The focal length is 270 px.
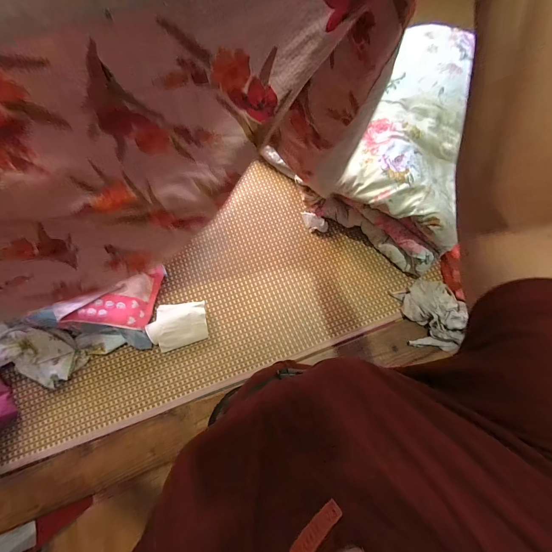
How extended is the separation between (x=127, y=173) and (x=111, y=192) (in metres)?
0.035

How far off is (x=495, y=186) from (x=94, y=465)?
883 millimetres

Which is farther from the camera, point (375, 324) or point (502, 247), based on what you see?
point (375, 324)

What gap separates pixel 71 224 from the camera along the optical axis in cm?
40.2

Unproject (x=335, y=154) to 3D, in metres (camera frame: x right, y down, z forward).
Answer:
(0.122, -0.249, 0.549)

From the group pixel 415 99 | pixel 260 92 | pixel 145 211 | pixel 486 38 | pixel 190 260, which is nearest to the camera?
pixel 486 38

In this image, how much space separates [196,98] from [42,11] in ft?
0.448

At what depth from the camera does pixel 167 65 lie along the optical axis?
0.281 meters

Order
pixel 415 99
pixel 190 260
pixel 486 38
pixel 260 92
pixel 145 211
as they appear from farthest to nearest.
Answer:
pixel 190 260, pixel 415 99, pixel 145 211, pixel 260 92, pixel 486 38

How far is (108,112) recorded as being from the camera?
30.1cm

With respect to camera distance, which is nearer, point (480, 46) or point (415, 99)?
point (480, 46)

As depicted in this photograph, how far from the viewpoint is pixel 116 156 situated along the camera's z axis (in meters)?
0.344

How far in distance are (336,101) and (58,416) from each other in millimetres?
924

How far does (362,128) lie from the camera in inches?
19.84

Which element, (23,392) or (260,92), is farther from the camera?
(23,392)

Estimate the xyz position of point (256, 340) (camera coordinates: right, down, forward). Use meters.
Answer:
(-0.052, 0.175, 0.725)

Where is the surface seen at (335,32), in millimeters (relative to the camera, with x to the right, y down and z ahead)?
(56, -231, 254)

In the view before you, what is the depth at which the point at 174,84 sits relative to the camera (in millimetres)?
298

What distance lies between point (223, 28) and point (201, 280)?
60.1 centimetres

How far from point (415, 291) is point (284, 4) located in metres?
0.673

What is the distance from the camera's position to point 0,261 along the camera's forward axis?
0.383m

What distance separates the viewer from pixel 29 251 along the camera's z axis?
0.386 m

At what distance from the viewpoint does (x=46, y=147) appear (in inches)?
11.17
